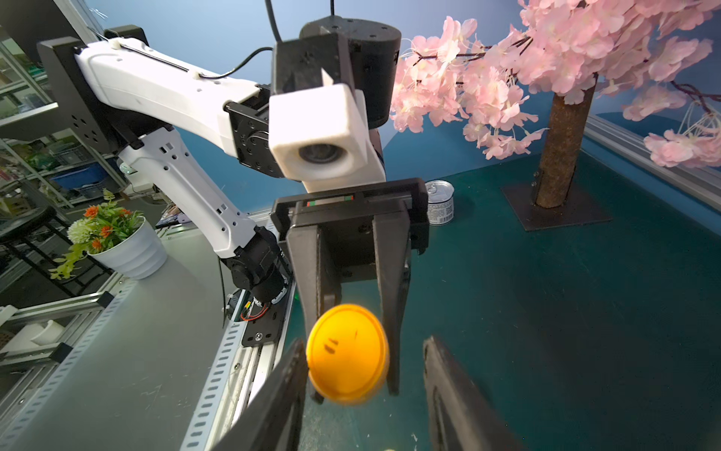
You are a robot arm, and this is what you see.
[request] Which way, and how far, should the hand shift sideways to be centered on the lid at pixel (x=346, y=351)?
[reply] Close to 0.6 cm left.
